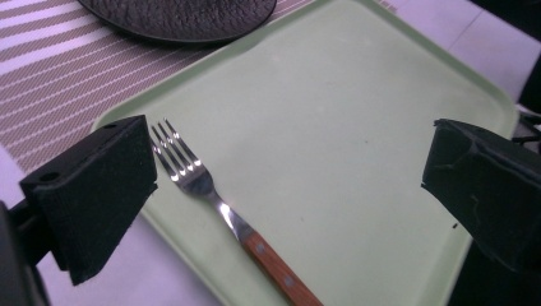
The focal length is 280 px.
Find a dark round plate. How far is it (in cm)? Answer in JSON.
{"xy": [185, 22], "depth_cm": 26.7}
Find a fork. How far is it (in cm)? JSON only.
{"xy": [188, 174], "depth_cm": 20.3}
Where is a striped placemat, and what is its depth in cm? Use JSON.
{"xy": [75, 66], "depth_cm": 22.9}
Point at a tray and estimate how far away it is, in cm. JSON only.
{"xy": [303, 111], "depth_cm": 25.9}
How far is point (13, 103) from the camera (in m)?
0.202
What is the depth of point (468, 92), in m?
0.334
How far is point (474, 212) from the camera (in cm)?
7.1
